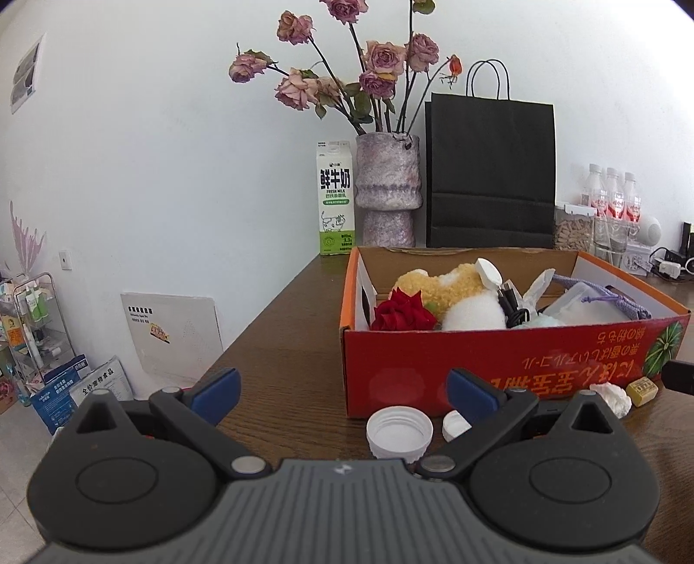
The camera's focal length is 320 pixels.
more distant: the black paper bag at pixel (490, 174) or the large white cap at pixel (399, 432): black paper bag
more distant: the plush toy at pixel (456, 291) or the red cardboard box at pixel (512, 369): plush toy
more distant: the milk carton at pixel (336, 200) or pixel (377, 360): milk carton at pixel (336, 200)
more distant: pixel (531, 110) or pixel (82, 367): pixel (82, 367)
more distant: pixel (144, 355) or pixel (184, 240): pixel (144, 355)
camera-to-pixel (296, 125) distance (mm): 674
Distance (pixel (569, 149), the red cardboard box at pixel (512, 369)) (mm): 673
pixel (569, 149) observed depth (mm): 564
